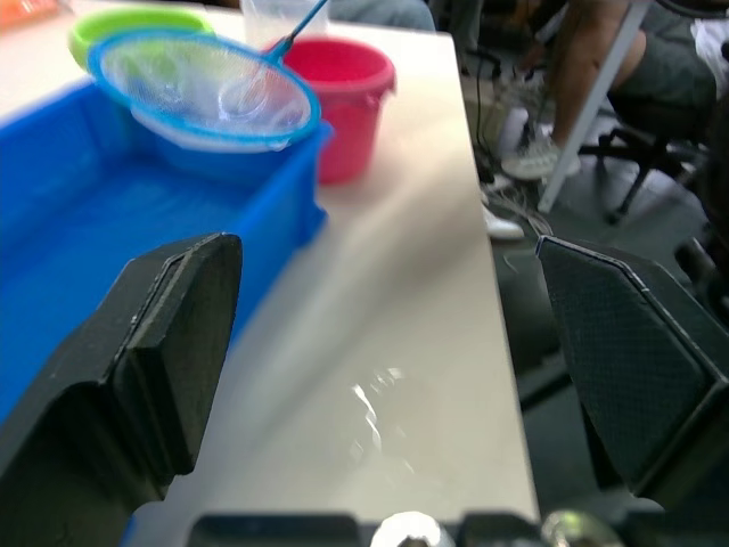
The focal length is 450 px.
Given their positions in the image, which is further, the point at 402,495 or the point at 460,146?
the point at 460,146

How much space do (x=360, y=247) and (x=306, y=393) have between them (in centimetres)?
12.8

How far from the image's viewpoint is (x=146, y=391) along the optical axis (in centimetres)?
6.0

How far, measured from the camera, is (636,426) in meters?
0.067

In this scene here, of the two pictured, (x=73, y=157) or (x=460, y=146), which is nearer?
(x=73, y=157)

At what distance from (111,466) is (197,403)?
1.4 centimetres

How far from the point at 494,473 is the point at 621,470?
0.163m

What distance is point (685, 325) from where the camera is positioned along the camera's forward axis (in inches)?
2.42

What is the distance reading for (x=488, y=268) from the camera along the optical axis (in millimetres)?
337

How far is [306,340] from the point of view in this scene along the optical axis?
10.58 inches

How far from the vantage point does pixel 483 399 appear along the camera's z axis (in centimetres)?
24.9

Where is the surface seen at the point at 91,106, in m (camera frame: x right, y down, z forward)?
(-0.187, -0.114, 0.301)

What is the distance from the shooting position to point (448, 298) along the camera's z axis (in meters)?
0.308

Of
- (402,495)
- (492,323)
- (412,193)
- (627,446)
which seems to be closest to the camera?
(627,446)

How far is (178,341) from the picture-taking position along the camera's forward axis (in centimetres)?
6.3

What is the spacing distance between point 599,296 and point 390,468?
0.169m

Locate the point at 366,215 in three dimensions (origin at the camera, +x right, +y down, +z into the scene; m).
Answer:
(0.000, -0.048, 0.365)
